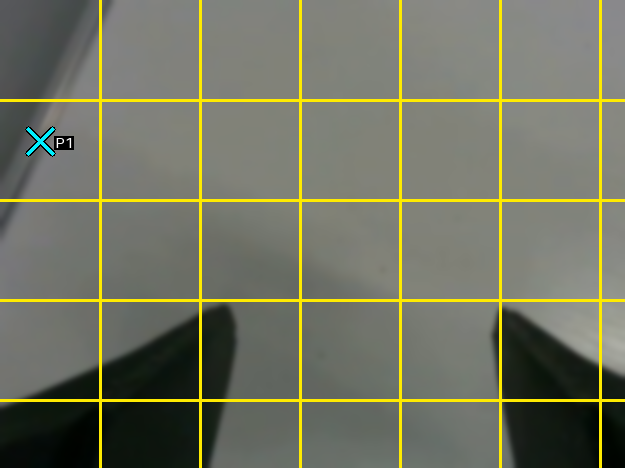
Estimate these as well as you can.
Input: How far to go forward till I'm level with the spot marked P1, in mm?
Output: 167
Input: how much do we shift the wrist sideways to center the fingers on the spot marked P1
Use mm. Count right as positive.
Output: -183
